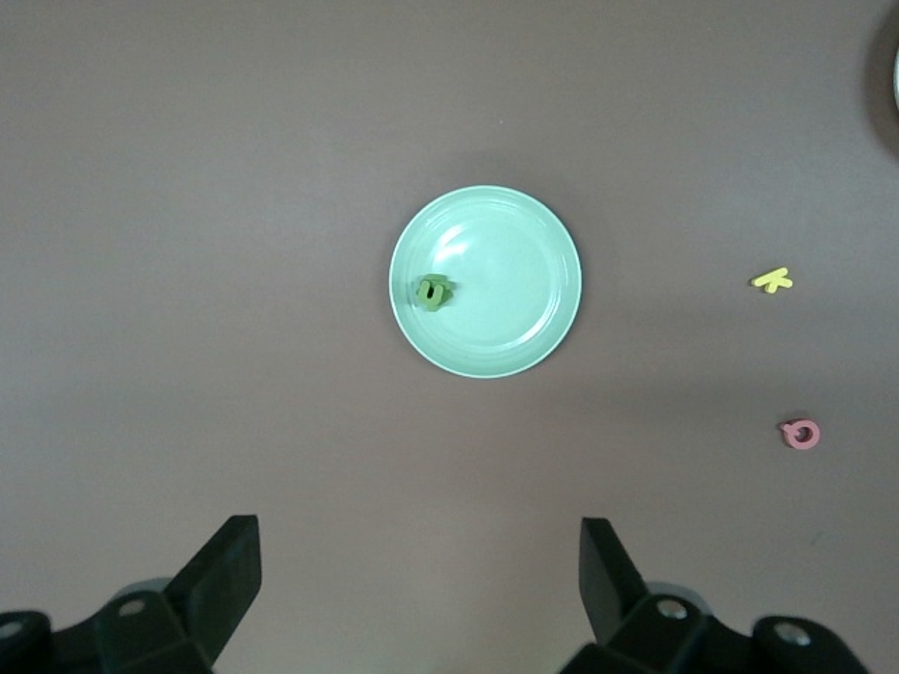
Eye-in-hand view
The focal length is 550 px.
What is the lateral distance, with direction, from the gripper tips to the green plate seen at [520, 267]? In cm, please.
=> Roughly 8.0 centimetres to the right.
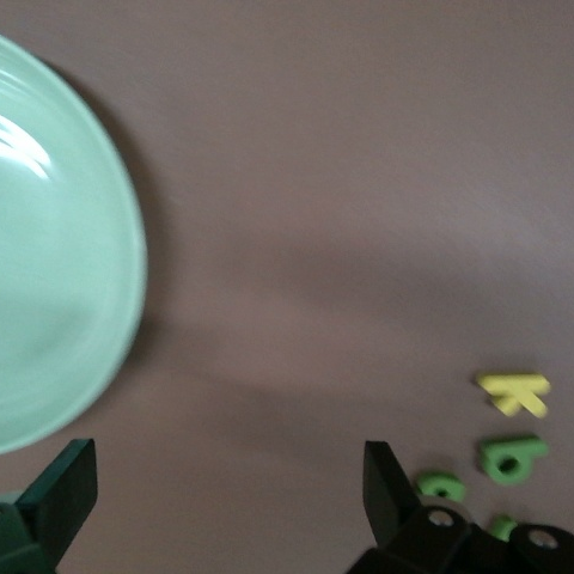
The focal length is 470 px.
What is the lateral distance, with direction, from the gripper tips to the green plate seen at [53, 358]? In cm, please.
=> Roughly 9.2 centimetres to the left.
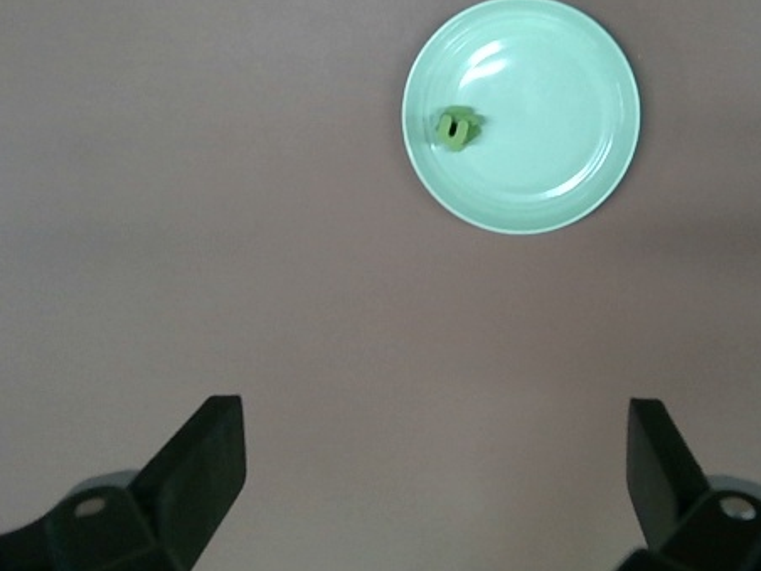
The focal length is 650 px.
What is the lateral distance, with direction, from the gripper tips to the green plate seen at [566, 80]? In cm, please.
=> Roughly 8.6 centimetres to the right.
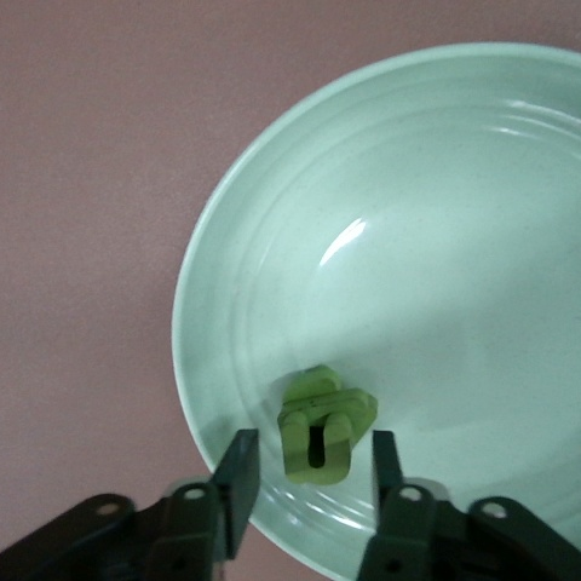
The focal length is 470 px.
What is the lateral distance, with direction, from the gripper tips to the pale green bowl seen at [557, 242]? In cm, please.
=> Roughly 8.6 centimetres to the right.
